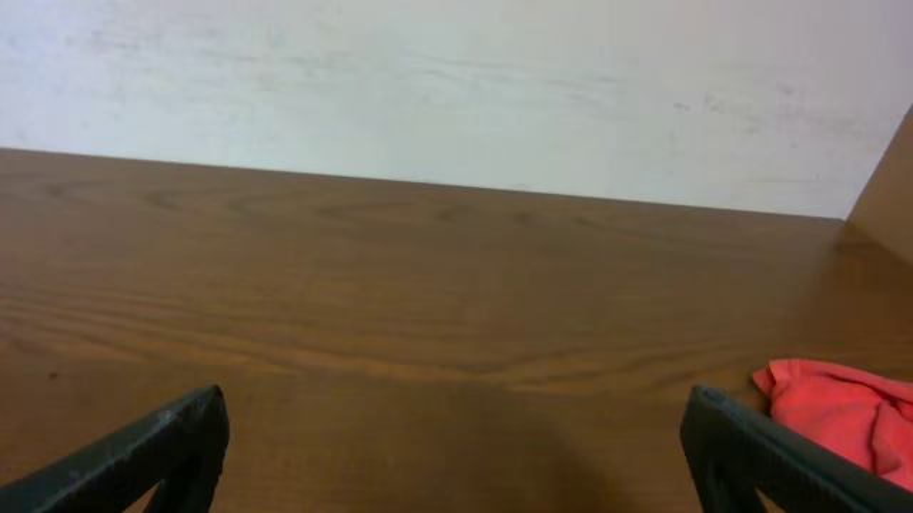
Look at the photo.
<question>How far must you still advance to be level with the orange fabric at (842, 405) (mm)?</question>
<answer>Approx. 167 mm</answer>
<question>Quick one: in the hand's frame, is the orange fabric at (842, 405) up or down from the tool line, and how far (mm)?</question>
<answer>148 mm down</answer>
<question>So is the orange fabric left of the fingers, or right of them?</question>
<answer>Right</answer>
